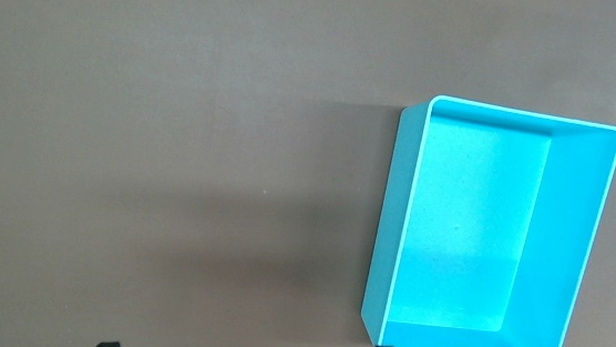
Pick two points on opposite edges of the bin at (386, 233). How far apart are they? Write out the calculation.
Physical span ~ 24.9 cm
Edges: (380, 219), (586, 261)
Span in pixels = sqrt((586 - 380)**2 + (261 - 219)**2) = 210 px
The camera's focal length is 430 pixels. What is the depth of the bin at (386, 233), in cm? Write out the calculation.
Depth = focal length * physical span / span in pixels = 430 * 24.9 / 210 = 51.0 cm
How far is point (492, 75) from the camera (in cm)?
56.3
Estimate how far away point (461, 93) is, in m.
0.564
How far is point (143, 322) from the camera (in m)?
0.581
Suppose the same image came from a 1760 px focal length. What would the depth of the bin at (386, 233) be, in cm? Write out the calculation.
Depth = focal length * physical span / span in pixels = 1760 * 24.9 / 210 = 208.7 cm
